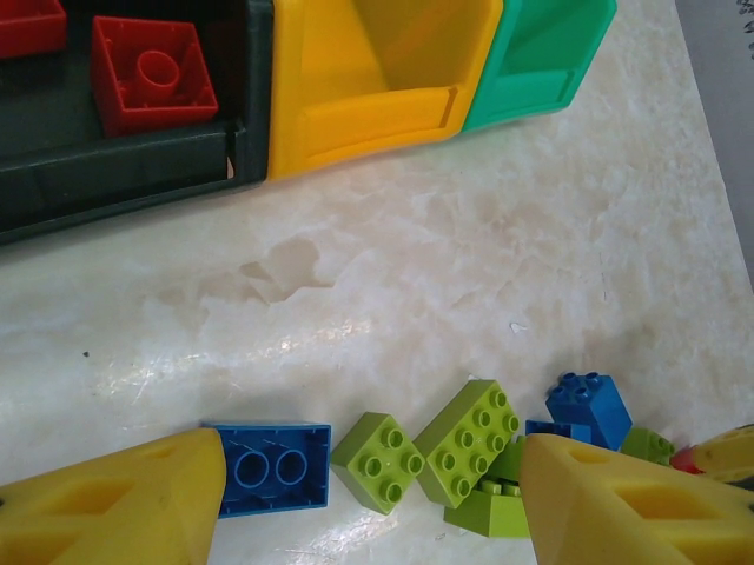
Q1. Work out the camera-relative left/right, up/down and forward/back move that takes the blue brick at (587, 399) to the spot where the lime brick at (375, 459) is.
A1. 13.1 cm to the left, 0.6 cm down, 8.1 cm back

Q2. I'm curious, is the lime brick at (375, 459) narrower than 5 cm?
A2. yes

